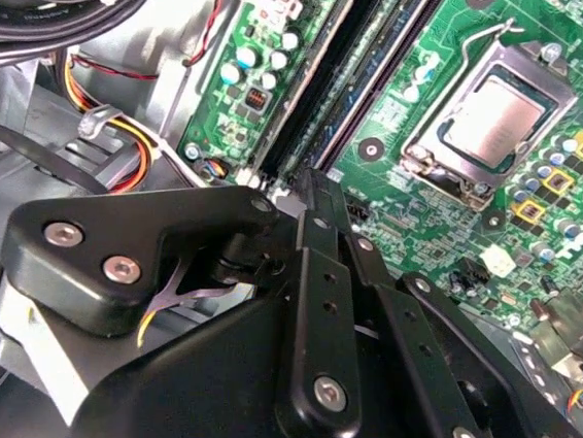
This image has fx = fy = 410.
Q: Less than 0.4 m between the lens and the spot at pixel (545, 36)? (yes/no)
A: yes
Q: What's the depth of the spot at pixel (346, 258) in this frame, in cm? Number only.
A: 12.4
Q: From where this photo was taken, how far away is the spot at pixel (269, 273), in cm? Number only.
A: 11.4
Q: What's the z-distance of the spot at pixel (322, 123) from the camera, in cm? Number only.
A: 18.4
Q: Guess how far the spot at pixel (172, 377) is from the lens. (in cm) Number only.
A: 6.2
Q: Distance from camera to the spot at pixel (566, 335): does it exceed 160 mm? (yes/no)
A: yes
